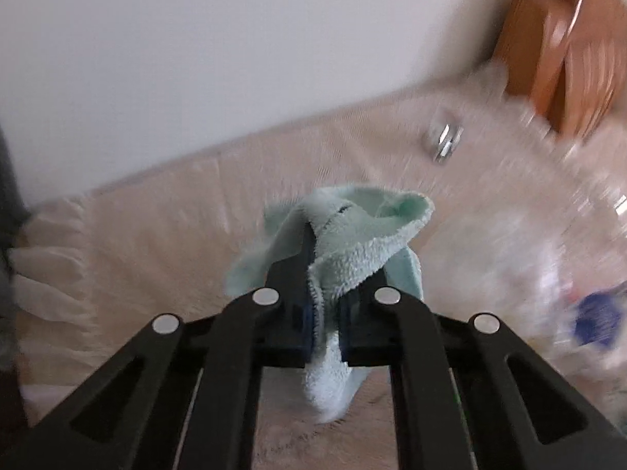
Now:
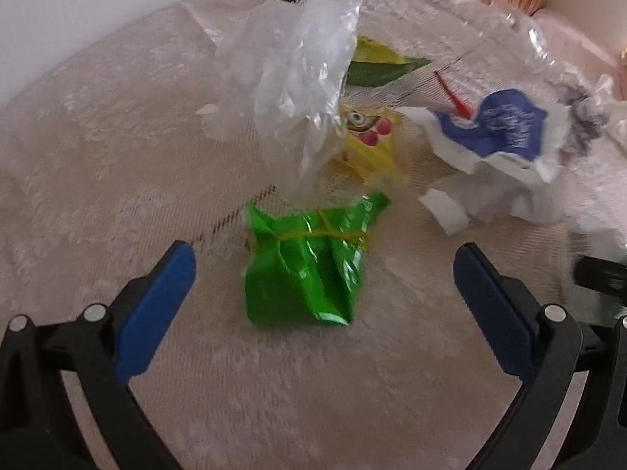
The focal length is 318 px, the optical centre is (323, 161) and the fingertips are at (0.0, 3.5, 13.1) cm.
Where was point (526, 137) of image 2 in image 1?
[609, 333]
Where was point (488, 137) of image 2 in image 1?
[581, 327]
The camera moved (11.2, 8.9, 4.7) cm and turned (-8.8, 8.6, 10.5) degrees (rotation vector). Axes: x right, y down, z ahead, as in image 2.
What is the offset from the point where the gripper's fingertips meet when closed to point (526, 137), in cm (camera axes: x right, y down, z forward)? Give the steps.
Match in image 1: (609, 333)
Lens distortion: too large to triangulate
Estimated depth: about 15.8 cm
Right of the camera: about 11.9 cm
Down from the camera: about -1.4 cm
Offset = (right, down, depth) - fingertips = (11.9, -1.4, 15.8) - (0.0, 3.5, 13.1) = (11.9, -4.9, 2.7) cm
Between the fingers? no
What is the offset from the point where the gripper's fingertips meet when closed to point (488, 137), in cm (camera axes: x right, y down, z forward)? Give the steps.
Match in image 1: (581, 327)
Lens distortion: too large to triangulate
Estimated depth: about 17.6 cm
Right of the camera: about 10.1 cm
Down from the camera: about -1.5 cm
Offset = (right, down, depth) - fingertips = (10.1, -1.5, 17.6) - (0.0, 3.5, 13.1) = (10.1, -5.0, 4.5) cm
Between the fingers? no
